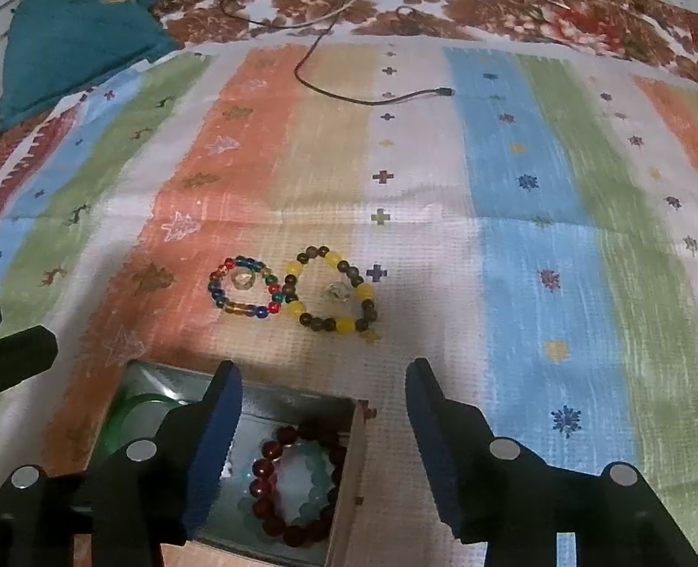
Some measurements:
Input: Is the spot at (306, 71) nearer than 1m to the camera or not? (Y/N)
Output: Y
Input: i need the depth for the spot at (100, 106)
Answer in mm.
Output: 558mm
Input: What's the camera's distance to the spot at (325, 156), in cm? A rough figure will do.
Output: 42cm
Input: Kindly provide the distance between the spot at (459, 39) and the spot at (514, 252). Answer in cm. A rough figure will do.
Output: 48cm
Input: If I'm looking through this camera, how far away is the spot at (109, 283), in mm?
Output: 336mm
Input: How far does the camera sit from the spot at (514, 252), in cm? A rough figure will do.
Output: 32cm
